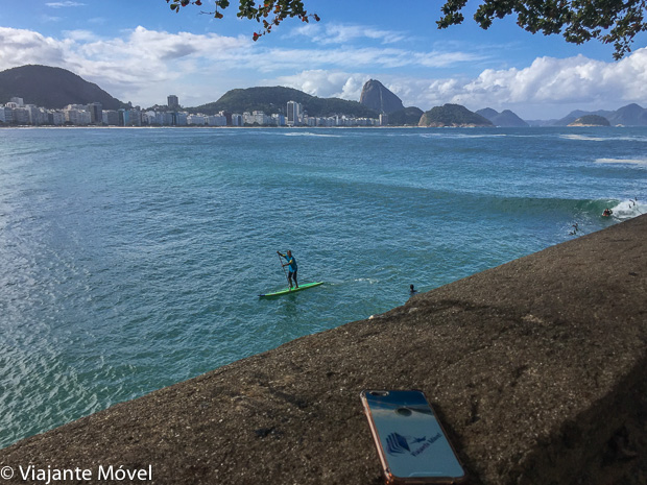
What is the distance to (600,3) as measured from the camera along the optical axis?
15.0 meters

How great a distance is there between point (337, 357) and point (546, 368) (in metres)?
4.23

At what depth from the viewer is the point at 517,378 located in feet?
24.5

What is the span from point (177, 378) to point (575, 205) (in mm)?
37451

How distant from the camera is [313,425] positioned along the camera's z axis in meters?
6.71

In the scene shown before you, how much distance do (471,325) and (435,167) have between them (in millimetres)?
60338

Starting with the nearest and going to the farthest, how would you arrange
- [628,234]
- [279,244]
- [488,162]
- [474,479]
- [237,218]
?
[474,479], [628,234], [279,244], [237,218], [488,162]

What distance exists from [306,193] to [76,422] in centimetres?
3761

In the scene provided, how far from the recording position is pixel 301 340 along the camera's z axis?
11.1 meters

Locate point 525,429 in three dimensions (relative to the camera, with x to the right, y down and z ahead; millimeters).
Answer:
(3191, 2952, 6238)

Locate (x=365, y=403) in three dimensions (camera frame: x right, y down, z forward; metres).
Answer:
(0.74, 2.80, 6.88)

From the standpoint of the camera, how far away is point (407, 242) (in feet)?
87.0

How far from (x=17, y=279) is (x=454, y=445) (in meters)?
23.0

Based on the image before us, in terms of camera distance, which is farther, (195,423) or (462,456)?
(195,423)

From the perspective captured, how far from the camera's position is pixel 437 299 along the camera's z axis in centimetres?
1232

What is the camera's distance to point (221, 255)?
24438 millimetres

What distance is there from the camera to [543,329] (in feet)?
30.0

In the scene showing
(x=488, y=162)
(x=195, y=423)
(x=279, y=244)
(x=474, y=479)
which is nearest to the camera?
(x=474, y=479)

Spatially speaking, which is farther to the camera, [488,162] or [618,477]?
[488,162]

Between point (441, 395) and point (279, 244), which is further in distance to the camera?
point (279, 244)

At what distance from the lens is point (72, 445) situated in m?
6.80

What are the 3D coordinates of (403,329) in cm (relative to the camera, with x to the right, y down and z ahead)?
(207, 225, 1023)

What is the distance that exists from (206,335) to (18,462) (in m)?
9.12
